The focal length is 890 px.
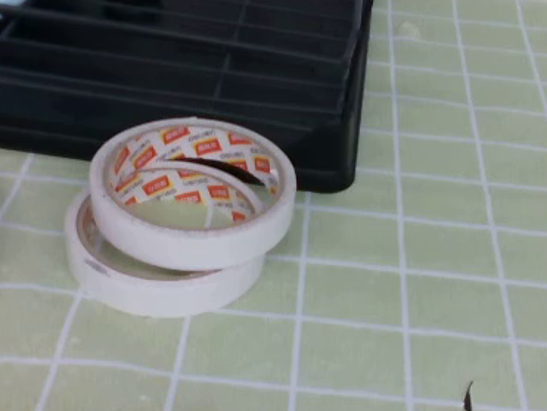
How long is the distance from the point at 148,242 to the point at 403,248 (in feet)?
0.442

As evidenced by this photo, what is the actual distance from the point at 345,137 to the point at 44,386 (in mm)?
202

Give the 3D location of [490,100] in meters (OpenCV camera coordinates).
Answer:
(0.138, -0.067, 0.567)

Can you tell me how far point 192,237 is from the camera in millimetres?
384

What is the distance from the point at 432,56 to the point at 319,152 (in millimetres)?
171

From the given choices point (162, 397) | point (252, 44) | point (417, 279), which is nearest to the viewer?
point (162, 397)

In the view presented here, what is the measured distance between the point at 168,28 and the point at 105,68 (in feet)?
0.237

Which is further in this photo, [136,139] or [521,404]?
[136,139]

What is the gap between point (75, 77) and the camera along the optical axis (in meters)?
0.484

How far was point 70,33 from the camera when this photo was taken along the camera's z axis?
0.518 meters

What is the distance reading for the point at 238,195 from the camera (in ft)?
1.455

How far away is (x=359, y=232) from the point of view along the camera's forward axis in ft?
1.493

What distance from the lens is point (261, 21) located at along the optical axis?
57.3 cm

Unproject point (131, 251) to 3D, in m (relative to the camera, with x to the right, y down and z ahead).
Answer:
(-0.061, 0.020, 0.392)

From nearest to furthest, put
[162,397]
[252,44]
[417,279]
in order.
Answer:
[162,397] < [417,279] < [252,44]

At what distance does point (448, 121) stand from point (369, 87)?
55 mm

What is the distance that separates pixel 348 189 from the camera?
0.482 meters

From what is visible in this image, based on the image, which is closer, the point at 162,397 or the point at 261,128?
the point at 162,397

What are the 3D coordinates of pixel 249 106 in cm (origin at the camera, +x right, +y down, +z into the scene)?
(-1.2, -5.3, 48.1)

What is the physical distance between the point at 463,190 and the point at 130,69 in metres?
0.195

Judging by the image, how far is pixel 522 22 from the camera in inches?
25.73

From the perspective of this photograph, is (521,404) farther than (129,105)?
No

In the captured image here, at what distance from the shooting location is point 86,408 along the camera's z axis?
1.162 ft
